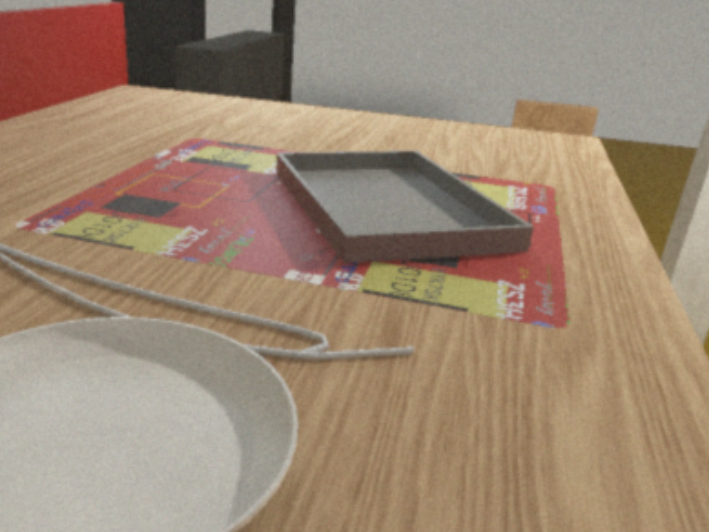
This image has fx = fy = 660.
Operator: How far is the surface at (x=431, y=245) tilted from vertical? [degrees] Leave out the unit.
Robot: 0
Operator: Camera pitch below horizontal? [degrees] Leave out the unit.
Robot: 24
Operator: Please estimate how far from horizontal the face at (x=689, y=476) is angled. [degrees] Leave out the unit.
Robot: 0
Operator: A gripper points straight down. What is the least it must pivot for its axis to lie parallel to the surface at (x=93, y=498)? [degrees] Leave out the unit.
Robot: 90
